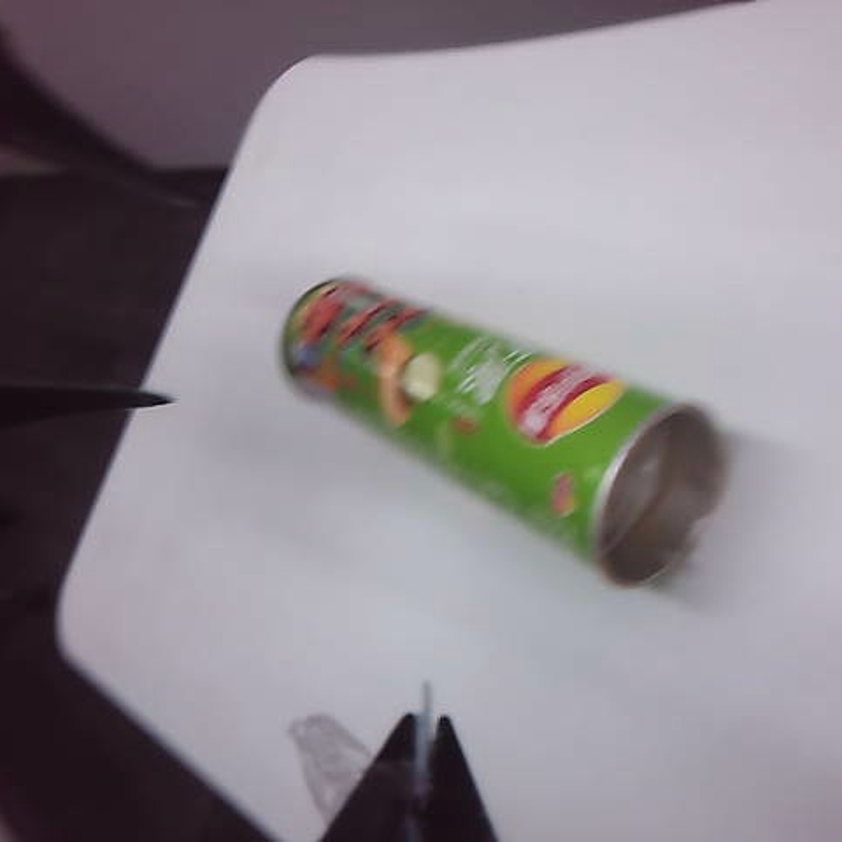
Q: How far do I shift left or right to line up with the green chips can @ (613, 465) (millimetres)? Roughly is fine. Digits only. Count right as positive.
A: +42
